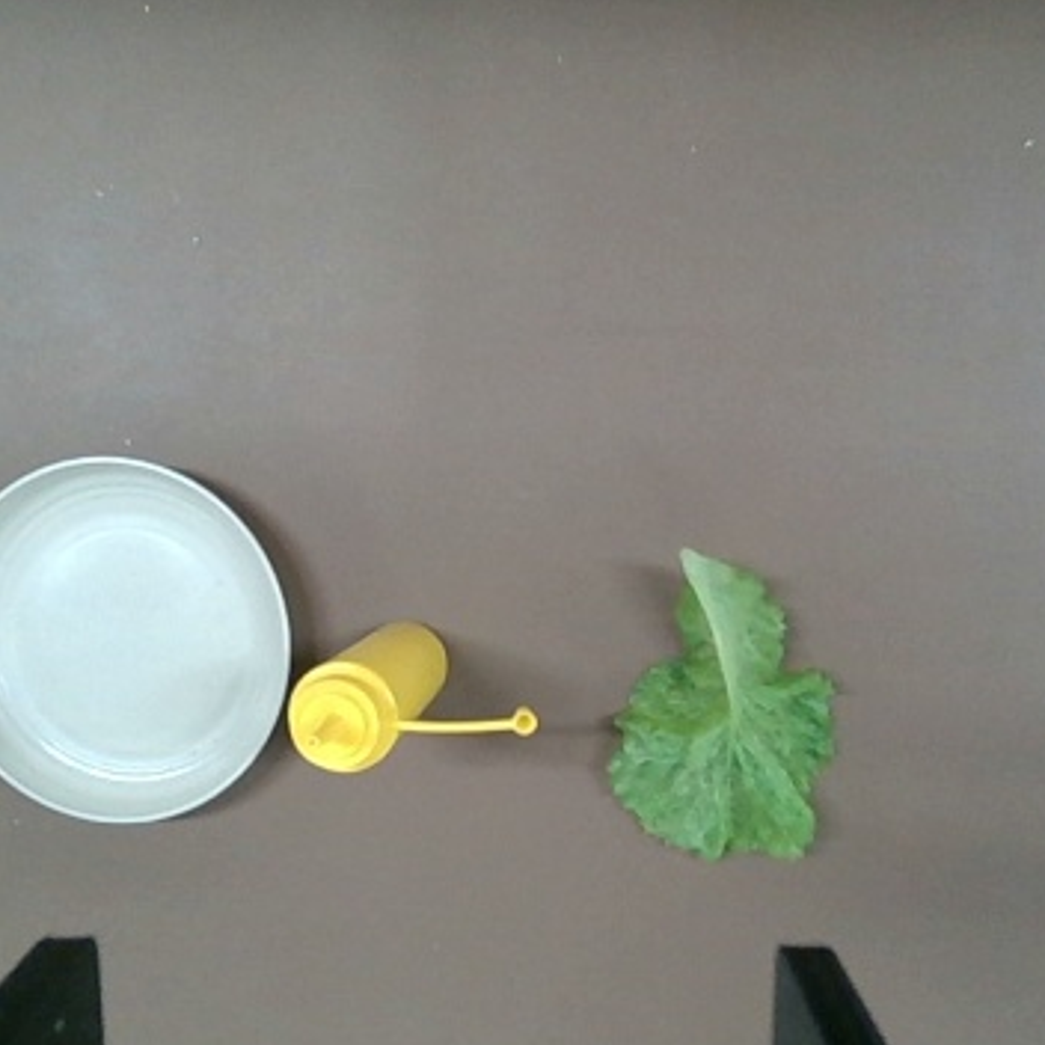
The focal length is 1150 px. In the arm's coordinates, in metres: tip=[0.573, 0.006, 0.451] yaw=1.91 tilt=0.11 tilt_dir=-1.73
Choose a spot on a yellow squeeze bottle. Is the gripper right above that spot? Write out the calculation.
Yellow squeeze bottle: at (348, 711)
Going straight down, the gripper lands at: (582, 613)
Gap right in the image ~ -0.090 m
Gap up in the image ~ -0.023 m
Image right, in the arm's axes = (cos(yaw), sin(yaw)) = (cos(1.91), sin(1.91)) = (-0.333, 0.943)
Image up, in the arm's axes = (-sin(yaw), cos(yaw)) = (-0.943, -0.333)
Move = gap right * image right + gap up * image up = -0.090 * (-0.333, 0.943) + (-0.023) * (-0.943, -0.333) = (0.052, -0.077) m
Goal = tip + move = (0.573, 0.006) + (0.052, -0.077) = (0.625, -0.071) m
Distance to move = sqrt(0.052**2 + (-0.077)**2) = 0.093 m
Lined up (within 0.02 m)? 0.093 >= 0.02, so no
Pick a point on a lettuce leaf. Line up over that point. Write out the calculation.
Lettuce leaf: at (716, 764)
Going straight down, the gripper lands at: (582, 613)
Gap right in the image ~ 0.070 m
Gap up in the image ~ -0.077 m
Image right, in the arm's axes = (cos(yaw), sin(yaw)) = (cos(1.91), sin(1.91)) = (-0.333, 0.943)
Image up, in the arm's axes = (-sin(yaw), cos(yaw)) = (-0.943, -0.333)
Move = gap right * image right + gap up * image up = 0.070 * (-0.333, 0.943) + (-0.077) * (-0.943, -0.333) = (0.049, 0.092) m
Goal = tip + move = (0.573, 0.006) + (0.049, 0.092) = (0.622, 0.098) m
Distance to move = sqrt(0.049**2 + 0.092**2) = 0.104 m
Lined up to begin with (within 0.02 m)? 0.104 >= 0.02, so no
